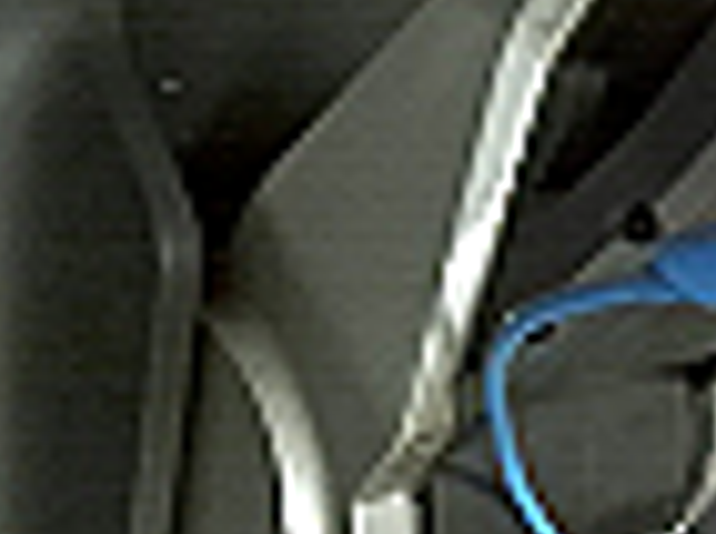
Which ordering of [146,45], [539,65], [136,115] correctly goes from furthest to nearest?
[146,45] → [136,115] → [539,65]

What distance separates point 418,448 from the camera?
7.44 inches

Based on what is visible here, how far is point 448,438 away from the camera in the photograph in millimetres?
193

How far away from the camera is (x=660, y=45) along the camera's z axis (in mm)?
199

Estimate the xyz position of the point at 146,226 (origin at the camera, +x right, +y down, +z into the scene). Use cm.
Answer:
(-4.8, -0.9, 21.0)

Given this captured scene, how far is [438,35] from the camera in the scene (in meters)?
0.188

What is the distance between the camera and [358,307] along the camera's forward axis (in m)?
0.194

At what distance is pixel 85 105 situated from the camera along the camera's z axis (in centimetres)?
22.0

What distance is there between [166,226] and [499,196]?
0.254 feet

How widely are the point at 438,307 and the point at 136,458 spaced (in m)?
0.089

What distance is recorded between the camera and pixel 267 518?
0.687ft

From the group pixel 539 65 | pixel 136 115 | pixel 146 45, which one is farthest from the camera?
pixel 146 45

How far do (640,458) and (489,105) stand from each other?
0.135 meters

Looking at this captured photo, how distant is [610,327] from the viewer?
8.17 inches

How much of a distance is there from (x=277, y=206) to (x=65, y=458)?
0.083 metres

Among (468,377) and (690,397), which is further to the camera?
(690,397)

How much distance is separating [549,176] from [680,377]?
0.375 ft

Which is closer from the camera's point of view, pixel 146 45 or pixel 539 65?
pixel 539 65

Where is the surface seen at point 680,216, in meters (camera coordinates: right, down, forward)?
(0.061, -0.010, 0.167)

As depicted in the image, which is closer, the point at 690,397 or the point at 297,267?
the point at 297,267

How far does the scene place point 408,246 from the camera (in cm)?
18.6

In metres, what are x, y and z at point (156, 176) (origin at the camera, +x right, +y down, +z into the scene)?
(-0.046, -0.021, 0.214)

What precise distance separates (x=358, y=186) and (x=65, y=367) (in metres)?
0.087
